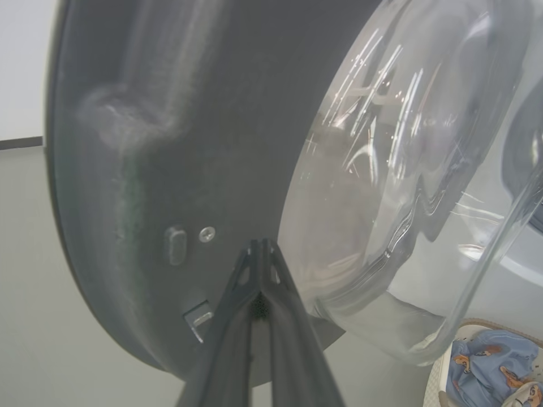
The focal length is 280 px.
Query: From where this photo was taken, how far away is point x=507, y=283 (meters)? Number only.
Result: 0.487
Query: From where this photo was taken, how far away is point x=154, y=375 (meters)? Number only.
Result: 0.528
Query: From where this photo was taken, how far away is point x=23, y=340 (meters)? Number only.
Result: 0.564
